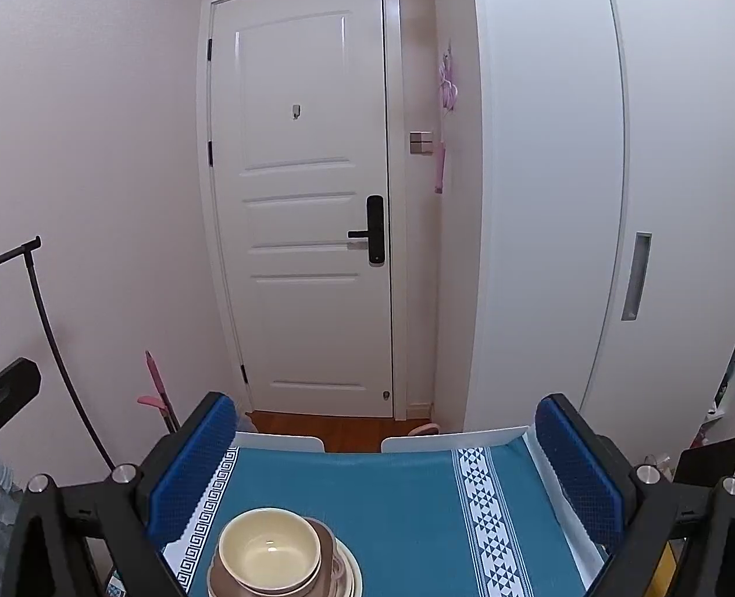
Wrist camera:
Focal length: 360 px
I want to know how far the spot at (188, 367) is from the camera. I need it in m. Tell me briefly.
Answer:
Depth: 1.308 metres.
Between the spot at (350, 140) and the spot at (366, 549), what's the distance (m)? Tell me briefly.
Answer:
They're about 1.298 metres apart.
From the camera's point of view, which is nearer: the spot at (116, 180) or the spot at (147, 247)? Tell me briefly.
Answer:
It's the spot at (116, 180).
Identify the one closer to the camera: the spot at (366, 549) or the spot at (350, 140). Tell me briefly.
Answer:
The spot at (366, 549) is nearer the lens.
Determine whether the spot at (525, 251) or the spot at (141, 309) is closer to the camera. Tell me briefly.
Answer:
Closer: the spot at (525, 251)
